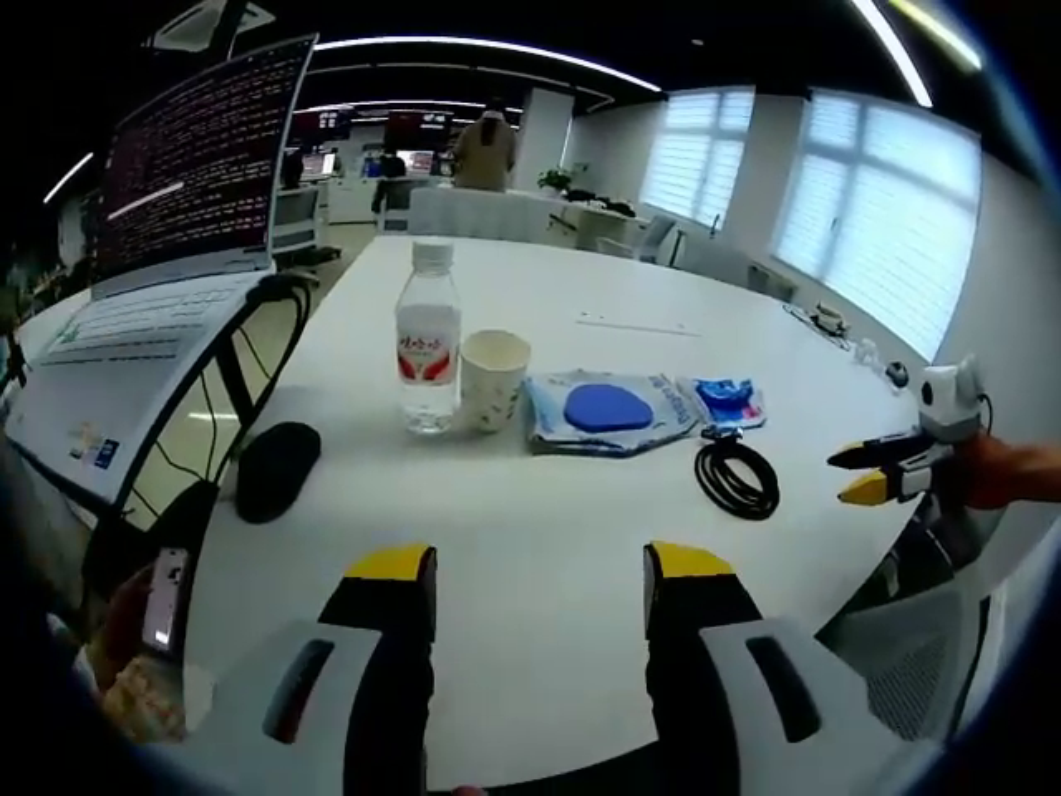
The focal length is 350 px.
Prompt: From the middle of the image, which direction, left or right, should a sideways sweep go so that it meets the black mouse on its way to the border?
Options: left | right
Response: left

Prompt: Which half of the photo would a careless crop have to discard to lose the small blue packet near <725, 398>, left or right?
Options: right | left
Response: right

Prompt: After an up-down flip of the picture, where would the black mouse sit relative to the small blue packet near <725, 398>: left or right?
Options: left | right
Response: left

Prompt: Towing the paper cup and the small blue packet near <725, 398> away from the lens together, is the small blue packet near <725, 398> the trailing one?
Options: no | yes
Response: no

